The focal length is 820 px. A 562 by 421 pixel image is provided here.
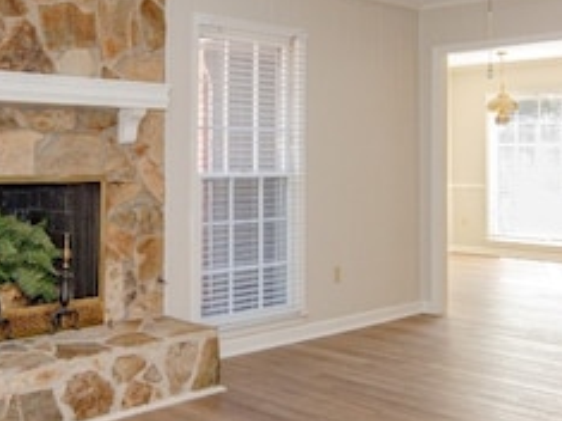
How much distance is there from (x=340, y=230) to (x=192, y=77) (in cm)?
180

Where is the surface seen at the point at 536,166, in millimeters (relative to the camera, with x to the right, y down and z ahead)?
(3307, -616, 11331)

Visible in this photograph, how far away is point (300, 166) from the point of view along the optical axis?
576 centimetres

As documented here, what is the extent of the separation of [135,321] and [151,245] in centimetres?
45

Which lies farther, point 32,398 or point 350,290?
point 350,290

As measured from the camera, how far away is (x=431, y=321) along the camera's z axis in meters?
6.64

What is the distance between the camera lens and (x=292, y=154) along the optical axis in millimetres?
5741

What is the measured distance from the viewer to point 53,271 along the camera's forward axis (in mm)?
4370

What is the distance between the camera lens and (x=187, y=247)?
16.5ft

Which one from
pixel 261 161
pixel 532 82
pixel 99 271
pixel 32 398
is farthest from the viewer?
pixel 532 82

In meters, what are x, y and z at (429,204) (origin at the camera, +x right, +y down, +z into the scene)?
(1.18, -0.07, 6.92)

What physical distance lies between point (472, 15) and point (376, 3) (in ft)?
2.57

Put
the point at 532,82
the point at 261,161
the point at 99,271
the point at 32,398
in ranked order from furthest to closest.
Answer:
the point at 532,82
the point at 261,161
the point at 99,271
the point at 32,398

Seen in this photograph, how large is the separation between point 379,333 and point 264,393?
1795 millimetres

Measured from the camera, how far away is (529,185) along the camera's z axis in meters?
11.4

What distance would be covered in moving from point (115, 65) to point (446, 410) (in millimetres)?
2501

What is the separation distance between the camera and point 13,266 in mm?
4168

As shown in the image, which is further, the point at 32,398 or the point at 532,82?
the point at 532,82

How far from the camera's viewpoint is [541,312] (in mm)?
7195

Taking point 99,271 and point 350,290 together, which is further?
point 350,290

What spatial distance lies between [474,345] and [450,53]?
7.74 ft

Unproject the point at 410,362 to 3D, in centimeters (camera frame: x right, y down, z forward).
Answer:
(77, 92, 530)

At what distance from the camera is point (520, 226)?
37.6ft
